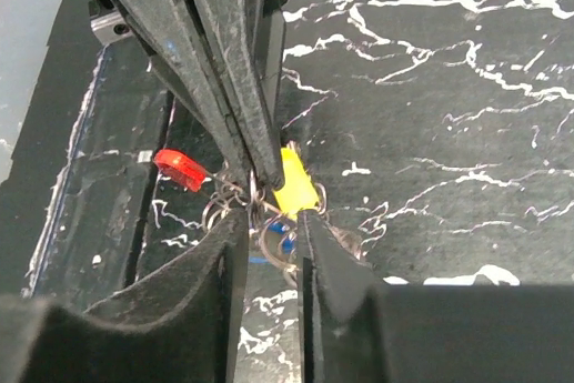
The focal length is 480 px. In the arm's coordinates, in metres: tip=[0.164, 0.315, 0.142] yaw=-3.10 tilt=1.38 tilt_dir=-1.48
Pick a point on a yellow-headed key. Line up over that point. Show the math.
Yellow-headed key: at (305, 195)
Going straight down, the gripper lands at: (334, 303)
Error right in the image ≈ 0.010 m, ignoring height (the point only appears left of the landing spot because of the viewpoint)
Error up in the image ≈ 0.013 m
Image right, in the arm's axes = (cos(yaw), sin(yaw)) = (cos(-3.10), sin(-3.10)) = (-0.999, -0.042)
Image up, in the arm's axes = (-sin(yaw), cos(yaw)) = (0.042, -0.999)
Move = error right × image right + error up × image up = 0.010 × (-0.999, -0.042) + 0.013 × (0.042, -0.999) = (-0.009, -0.013) m
New position = tip + move = (0.164, 0.315) + (-0.009, -0.013) = (0.155, 0.302) m
Distance to move = √((-0.009)² + (-0.013)²) = 0.016 m
Lined up to begin with (within 0.02 m)? 0.016 < 0.02, so yes
